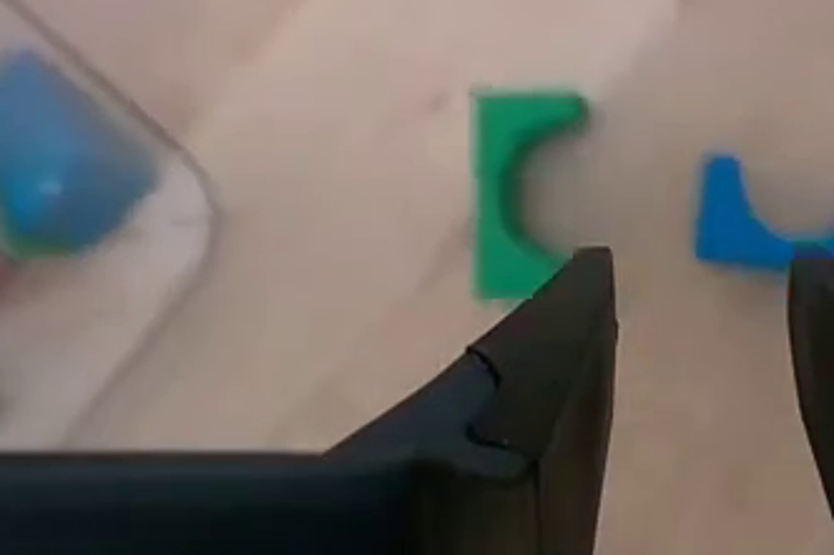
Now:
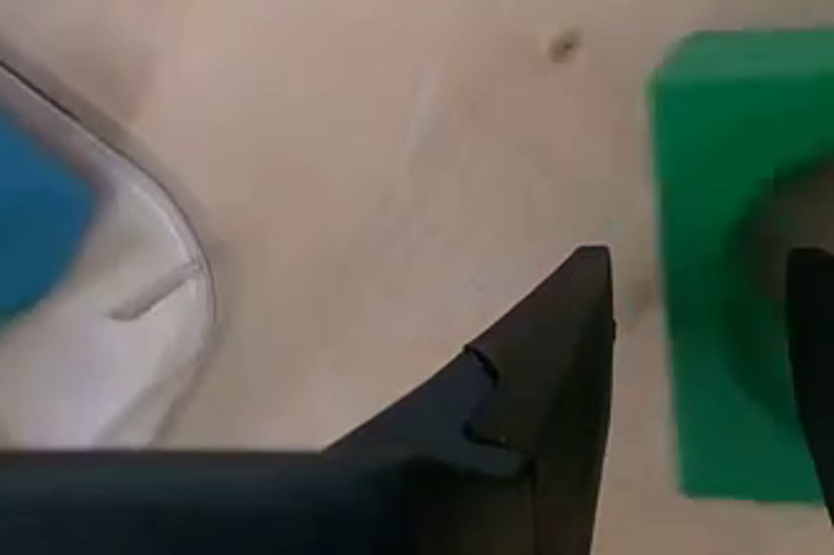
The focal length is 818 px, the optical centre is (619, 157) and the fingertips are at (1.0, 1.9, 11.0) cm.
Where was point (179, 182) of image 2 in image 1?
[209, 170]
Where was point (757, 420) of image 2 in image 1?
[511, 250]
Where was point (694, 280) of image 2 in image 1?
[488, 198]
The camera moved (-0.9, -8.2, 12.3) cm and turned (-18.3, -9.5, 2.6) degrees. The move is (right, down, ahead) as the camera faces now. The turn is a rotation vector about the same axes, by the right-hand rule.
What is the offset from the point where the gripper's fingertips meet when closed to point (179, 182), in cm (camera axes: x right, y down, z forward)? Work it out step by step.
Match in image 1: (209, 170)
Lens distortion: small
Without the rotation = (209, 170) rotated by (18.3, 9.5, -2.6) degrees = (350, -76)
Parallax in y = -76 - 182 = -258 px
Pixels from centre = -76 - 157 = -233 px
Depth = (focal length * move down - pixels from centre * move ahead) / parallax = (818 * (-8.2) - (-233) * 12.3) / (-258) = (-6707.6 - (-2865.9)) / (-258) = -3841.7 / (-258) = 14.9 cm
Right of the camera = (x - centre x) * depth / focal length = (179 - 619) * 14.9 / 818 = -8.0 cm
Down from the camera = (y - centre y) * depth / focal length = (182 - 157) * 14.9 / 818 = 0.5 cm
Offset = (right, down, depth) - fingertips = (-8.0, 0.5, 14.9) - (1.0, 1.9, 11.0) = (-9.0, -1.4, 3.9) cm
Between the fingers? no
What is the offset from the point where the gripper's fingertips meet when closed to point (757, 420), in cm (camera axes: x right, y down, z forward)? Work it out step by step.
Match in image 1: (511, 250)
Lens distortion: small
Without the rotation = (511, 250) rotated by (18.3, 9.5, -2.6) degrees = (646, -13)
Parallax in y = -13 - 420 = -433 px
Pixels from centre = -13 - 157 = -170 px
Depth = (focal length * move down - pixels from centre * move ahead) / parallax = (818 * (-8.2) - (-170) * 12.3) / (-433) = (-6707.6 - (-2091)) / (-433) = -4616.6 / (-433) = 10.7 cm
Right of the camera = (x - centre x) * depth / focal length = (757 - 619) * 10.7 / 818 = 1.8 cm
Down from the camera = (y - centre y) * depth / focal length = (420 - 157) * 10.7 / 818 = 3.4 cm
Offset = (right, down, depth) - fingertips = (1.8, 3.4, 10.7) - (1.0, 1.9, 11.0) = (0.8, 1.5, -0.3) cm
Between the fingers? maybe
